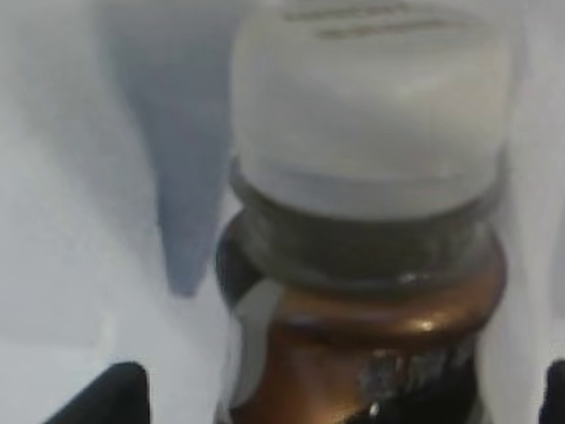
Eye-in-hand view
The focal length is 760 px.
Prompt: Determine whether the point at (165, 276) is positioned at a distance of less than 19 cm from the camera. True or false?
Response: True

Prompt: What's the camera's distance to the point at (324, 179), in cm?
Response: Approximately 8.0 cm

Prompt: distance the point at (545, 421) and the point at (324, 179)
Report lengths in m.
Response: Approximately 0.059 m

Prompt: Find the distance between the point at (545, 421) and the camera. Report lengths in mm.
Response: Approximately 112 mm

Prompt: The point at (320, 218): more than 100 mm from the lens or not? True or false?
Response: False

